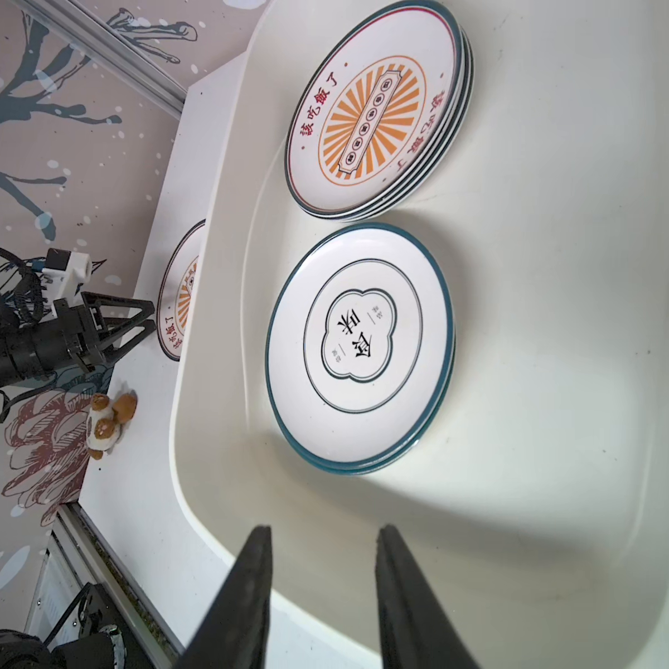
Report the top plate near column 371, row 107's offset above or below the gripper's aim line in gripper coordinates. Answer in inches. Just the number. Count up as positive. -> 4.0
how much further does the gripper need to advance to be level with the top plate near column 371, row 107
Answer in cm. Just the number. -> 31.7
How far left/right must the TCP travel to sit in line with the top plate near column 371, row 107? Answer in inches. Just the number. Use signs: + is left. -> -1.9
